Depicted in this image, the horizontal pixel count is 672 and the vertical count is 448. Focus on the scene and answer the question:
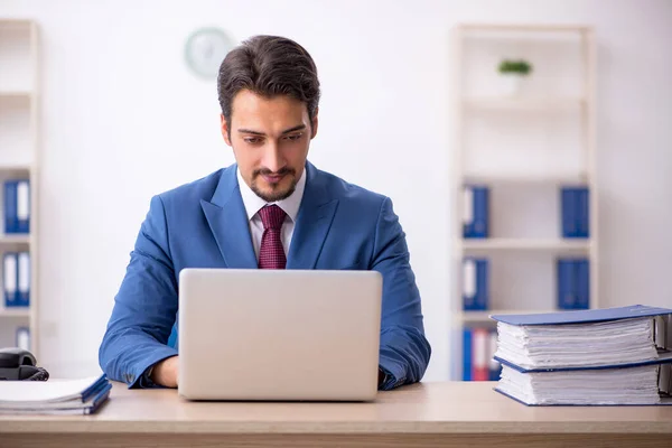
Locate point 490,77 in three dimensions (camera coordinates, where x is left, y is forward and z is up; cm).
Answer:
(-85, 494, 81)

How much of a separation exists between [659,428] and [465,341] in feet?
10.4

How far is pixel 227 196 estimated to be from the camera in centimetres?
217

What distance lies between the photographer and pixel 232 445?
144 cm

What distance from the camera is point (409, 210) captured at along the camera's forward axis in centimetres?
486

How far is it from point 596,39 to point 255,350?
13.2 feet

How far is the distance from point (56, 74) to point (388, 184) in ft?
6.09

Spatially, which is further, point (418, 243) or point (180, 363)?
point (418, 243)

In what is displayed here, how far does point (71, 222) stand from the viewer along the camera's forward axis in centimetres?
474

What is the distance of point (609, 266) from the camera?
5016mm

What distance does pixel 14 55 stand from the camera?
4.72m

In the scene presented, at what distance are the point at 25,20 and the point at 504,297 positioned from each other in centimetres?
291

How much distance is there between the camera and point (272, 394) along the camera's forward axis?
4.91 ft

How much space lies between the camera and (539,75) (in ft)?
16.3

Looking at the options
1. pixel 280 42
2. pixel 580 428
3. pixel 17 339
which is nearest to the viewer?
pixel 580 428

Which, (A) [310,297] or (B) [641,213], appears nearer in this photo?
(A) [310,297]

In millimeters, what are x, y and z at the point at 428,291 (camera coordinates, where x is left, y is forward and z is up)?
(-502, 4871, -368)

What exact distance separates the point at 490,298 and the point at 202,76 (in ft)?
6.48

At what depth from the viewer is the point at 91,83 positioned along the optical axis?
4.77 meters

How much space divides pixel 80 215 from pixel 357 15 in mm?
1828

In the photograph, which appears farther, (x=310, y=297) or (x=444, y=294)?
(x=444, y=294)

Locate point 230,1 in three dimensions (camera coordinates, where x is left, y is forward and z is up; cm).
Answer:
(56, 478, 119)

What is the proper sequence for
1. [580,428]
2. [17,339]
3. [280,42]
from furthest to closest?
[17,339]
[280,42]
[580,428]
